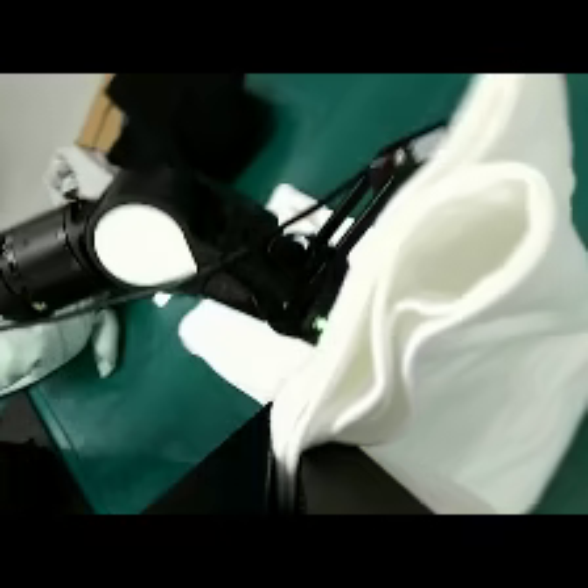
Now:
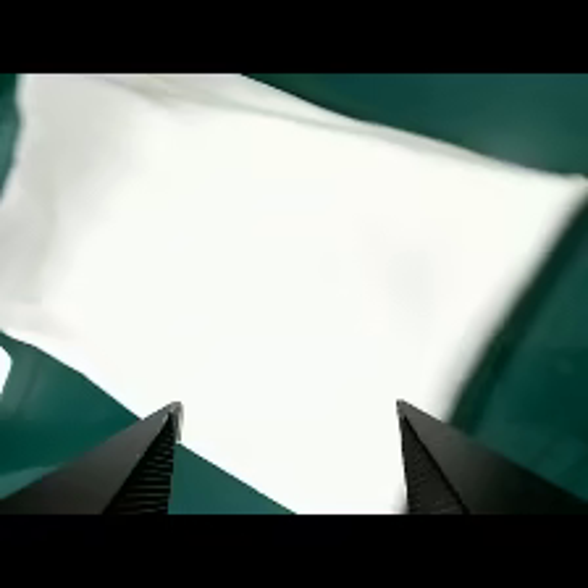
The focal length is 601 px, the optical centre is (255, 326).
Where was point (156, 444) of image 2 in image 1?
on the gripper
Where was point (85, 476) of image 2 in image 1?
on the gripper
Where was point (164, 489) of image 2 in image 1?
on the gripper
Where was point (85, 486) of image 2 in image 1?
on the gripper
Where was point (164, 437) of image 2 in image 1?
on the gripper
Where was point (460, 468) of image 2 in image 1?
on the gripper
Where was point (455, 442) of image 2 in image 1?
on the gripper
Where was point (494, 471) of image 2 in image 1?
on the gripper
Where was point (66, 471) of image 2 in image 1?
on the gripper
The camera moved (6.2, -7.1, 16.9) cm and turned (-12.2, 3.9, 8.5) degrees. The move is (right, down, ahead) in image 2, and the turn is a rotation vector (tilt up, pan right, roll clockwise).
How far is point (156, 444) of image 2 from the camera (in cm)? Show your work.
Same point in image 1: it moves with the camera, so can't triangulate
Estimated depth ≈ 14.5 cm
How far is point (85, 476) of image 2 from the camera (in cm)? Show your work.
Same point in image 1: it moves with the camera, so can't triangulate
Estimated depth ≈ 12.0 cm
